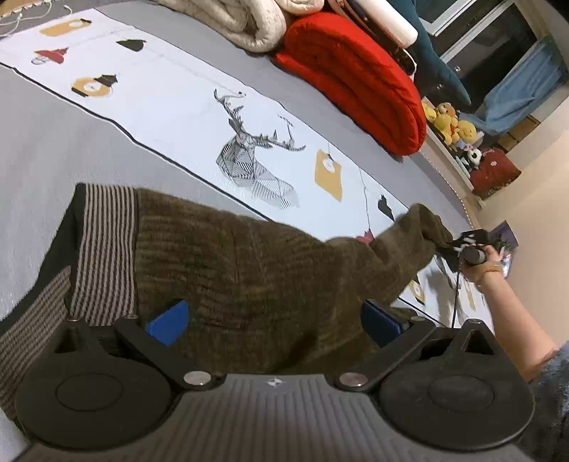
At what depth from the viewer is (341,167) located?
0.512 m

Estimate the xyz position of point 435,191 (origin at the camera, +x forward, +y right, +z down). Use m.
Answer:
(1.025, 0.711, -0.208)

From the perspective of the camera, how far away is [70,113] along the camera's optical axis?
207 millimetres

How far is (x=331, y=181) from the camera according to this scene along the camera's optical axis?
1.472 feet

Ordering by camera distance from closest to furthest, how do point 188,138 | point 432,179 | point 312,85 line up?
point 188,138, point 312,85, point 432,179

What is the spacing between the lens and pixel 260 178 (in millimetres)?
338

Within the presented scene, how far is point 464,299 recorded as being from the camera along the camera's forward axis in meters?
0.600

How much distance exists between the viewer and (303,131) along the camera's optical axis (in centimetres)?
49.6

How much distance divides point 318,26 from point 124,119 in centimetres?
62.1

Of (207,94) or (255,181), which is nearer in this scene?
(255,181)

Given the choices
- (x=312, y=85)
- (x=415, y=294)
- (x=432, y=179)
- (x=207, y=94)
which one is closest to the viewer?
(x=207, y=94)

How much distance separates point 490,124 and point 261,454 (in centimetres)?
225.5

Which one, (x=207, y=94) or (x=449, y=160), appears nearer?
(x=207, y=94)

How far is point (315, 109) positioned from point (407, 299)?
0.501 m

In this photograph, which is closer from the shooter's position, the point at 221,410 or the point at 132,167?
the point at 221,410

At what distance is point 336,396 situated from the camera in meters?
0.055

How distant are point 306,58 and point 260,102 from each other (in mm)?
359

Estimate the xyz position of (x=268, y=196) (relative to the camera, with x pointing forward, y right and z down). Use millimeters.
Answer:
(327, -10, -51)

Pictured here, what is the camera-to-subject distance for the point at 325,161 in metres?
0.478

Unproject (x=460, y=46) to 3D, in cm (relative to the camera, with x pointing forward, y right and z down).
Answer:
(133.1, 151.1, -157.7)

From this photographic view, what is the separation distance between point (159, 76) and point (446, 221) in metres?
1.012

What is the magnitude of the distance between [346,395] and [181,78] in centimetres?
46.4

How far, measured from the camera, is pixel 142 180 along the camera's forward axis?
23.2 cm
